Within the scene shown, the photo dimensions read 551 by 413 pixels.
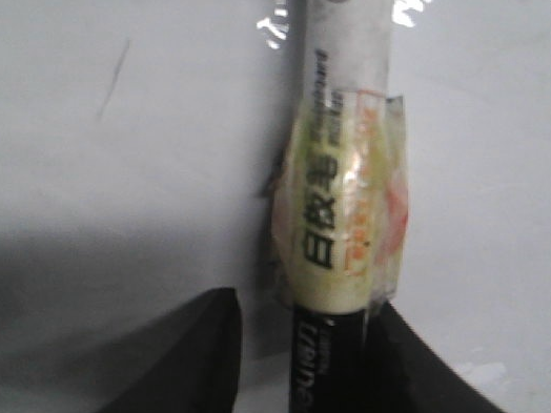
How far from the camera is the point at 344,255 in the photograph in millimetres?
91

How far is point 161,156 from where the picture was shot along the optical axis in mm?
112

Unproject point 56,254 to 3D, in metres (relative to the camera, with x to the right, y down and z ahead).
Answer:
(-0.048, 0.010, 0.117)

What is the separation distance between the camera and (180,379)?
79 millimetres

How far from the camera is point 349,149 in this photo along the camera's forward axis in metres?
0.087

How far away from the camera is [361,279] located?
0.093 m

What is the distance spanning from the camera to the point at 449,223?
12.8cm

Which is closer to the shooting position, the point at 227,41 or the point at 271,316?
the point at 227,41

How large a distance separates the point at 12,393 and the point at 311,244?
8.6 centimetres

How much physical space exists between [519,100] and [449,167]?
0.022m

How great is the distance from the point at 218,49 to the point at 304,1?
0.020m

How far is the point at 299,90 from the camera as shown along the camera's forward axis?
109mm

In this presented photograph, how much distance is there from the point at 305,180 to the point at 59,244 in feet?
0.195

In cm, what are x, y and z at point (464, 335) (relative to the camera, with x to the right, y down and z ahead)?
(5.2, 3.6, 14.4)

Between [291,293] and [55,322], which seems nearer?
[291,293]

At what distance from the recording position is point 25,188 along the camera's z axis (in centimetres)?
11.1

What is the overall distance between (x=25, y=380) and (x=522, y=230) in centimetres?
12.6

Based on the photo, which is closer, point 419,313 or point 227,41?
point 227,41

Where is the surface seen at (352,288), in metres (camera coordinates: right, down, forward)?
(0.014, 0.015, 0.093)

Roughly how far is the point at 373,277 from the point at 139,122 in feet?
0.187

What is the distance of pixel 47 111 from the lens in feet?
0.346
